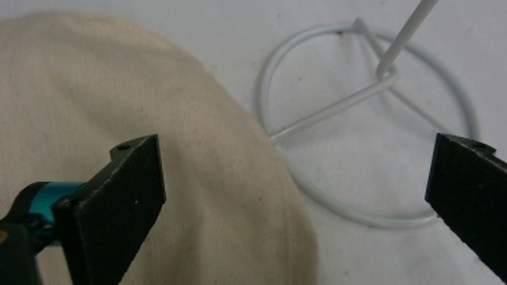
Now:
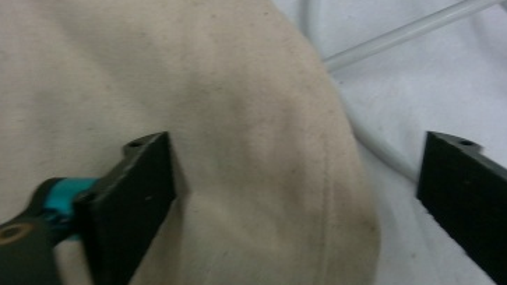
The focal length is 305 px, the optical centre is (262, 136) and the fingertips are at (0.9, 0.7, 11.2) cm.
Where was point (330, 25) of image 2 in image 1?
[277, 106]
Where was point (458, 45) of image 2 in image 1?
[371, 114]
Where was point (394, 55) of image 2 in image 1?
[325, 125]
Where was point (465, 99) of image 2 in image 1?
[378, 154]
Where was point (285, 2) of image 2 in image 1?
[243, 91]
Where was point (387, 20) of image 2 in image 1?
[318, 99]
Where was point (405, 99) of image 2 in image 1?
[335, 157]
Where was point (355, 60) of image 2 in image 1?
[296, 131]
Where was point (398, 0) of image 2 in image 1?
[326, 84]
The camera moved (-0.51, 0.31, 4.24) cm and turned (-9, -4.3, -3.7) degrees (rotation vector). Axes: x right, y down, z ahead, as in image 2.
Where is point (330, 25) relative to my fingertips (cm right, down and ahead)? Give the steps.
In image 1: (277, 106)
Lens distortion: small
With the camera's turn undone = (277, 106) rotated by (9, 4.3, 3.7) degrees = (304, 58)
Shift in y = 58 - 25 = 33 px
Pixels from centre = 58 - 136 = -78 px
Depth = (focal length * move down - pixels from centre * move ahead) / shift = (305 * 0.31 - (-78) * 4.24) / 33 = (94.55 - (-330.72)) / 33 = 425.27 / 33 = 12.9 cm
Right of the camera = (x - centre x) * depth / focal length = (330 - 262) * 12.9 / 305 = 2.9 cm
Down from the camera = (y - centre y) * depth / focal length = (25 - 136) * 12.9 / 305 = -4.7 cm
From the fingertips = (right, down, depth) - fingertips = (2.9, -4.7, 12.9) - (0.9, 0.7, 11.2) = (2.0, -5.4, 1.7) cm
Between the fingers? no
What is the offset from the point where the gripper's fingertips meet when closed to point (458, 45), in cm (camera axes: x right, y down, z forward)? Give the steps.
In image 1: (371, 114)
Lens distortion: small
With the camera's turn undone = (371, 114) rotated by (9, 4.3, 3.7) degrees = (403, 72)
Shift in x = 403 - 458 = -55 px
Pixels from centre = 403 - 262 = 141 px
Depth = (focal length * move right - pixels from centre * move ahead) / shift = (305 * (-0.51) - 141 * 4.24) / (-55) = (-155.55 - 597.84) / (-55) = -753.39 / (-55) = 13.7 cm
Right of the camera = (x - centre x) * depth / focal length = (458 - 262) * 13.7 / 305 = 8.8 cm
Down from the camera = (y - centre y) * depth / focal length = (45 - 136) * 13.7 / 305 = -4.1 cm
From the fingertips = (right, down, depth) - fingertips = (8.8, -4.1, 13.7) - (0.9, 0.7, 11.2) = (7.9, -4.8, 2.5) cm
Between the fingers? no
